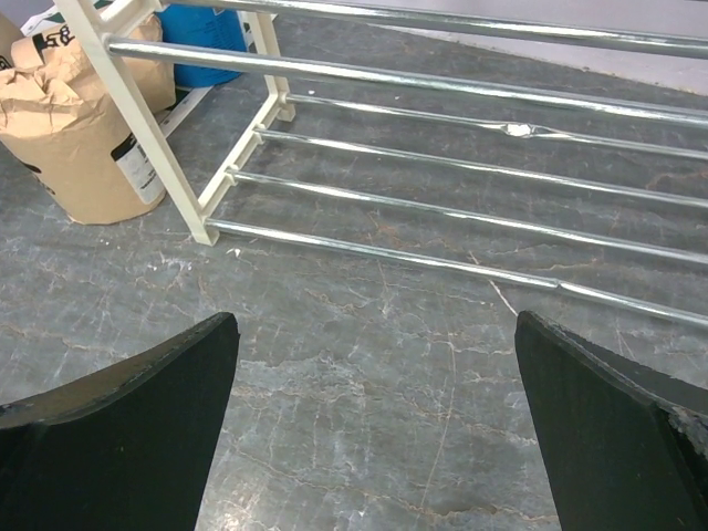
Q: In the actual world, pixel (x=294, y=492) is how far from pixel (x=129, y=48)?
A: ~0.285 m
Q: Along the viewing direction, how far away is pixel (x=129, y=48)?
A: ~0.273 m
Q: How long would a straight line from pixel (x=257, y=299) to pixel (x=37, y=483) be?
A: ~0.334 m
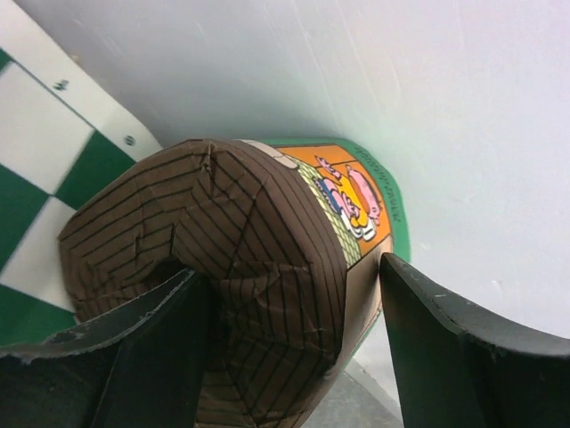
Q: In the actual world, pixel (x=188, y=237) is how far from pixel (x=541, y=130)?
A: ~0.145 m
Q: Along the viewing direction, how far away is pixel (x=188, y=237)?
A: ~0.115 m
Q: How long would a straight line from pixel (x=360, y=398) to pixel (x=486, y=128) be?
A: ~0.347 m
